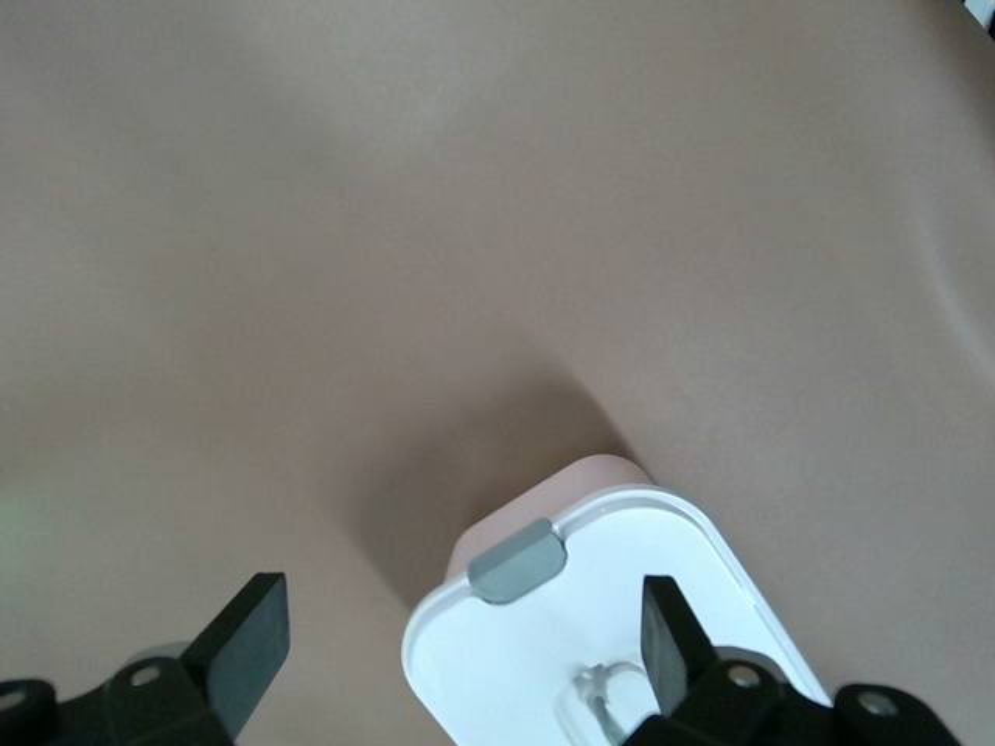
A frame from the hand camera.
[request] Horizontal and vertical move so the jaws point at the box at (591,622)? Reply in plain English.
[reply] 6.9 centimeters to the right and 12.0 centimeters down should do it.
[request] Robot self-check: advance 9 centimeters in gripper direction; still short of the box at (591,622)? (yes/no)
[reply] Yes.
